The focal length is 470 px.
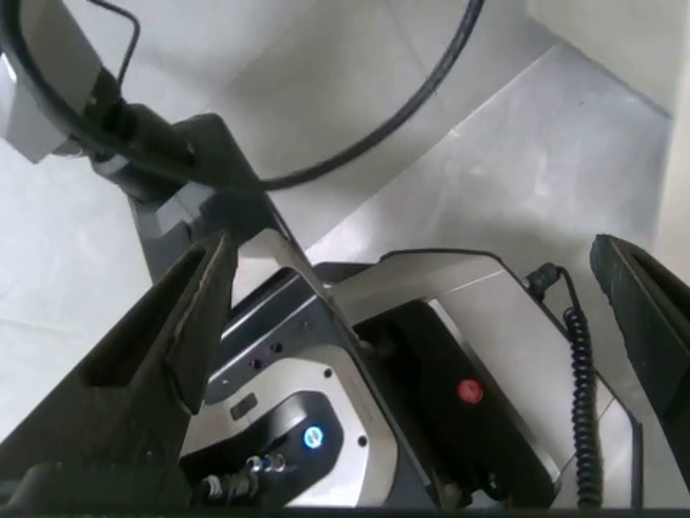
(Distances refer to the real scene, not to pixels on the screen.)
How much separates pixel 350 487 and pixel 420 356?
0.216 m

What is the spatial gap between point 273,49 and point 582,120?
51.1cm

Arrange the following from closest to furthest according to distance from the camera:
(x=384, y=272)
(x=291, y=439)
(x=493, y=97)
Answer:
(x=291, y=439), (x=384, y=272), (x=493, y=97)

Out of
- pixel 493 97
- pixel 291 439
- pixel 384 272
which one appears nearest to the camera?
pixel 291 439

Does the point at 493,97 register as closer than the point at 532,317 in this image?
No

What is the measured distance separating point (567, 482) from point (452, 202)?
516mm

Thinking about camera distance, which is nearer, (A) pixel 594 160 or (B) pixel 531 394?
(B) pixel 531 394

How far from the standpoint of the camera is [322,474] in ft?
1.273

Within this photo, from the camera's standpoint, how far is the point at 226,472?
392 millimetres

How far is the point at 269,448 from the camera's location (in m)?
0.402

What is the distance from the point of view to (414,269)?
59.9 cm

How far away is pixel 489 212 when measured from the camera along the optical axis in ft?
2.666

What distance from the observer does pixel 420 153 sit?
0.919 metres

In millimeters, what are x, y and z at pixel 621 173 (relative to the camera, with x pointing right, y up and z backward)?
(432, 134, -700)

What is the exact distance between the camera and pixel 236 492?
0.381 metres

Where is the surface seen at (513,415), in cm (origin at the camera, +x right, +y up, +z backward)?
(18.7, -17.3, -50.7)

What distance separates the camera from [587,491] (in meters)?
0.462

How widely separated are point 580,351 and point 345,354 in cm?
27.0

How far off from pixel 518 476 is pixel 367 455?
0.724ft

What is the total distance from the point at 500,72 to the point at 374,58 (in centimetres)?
25.8

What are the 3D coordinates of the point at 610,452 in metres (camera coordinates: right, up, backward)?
(0.284, -0.208, -0.481)

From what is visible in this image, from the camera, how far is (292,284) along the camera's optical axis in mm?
434
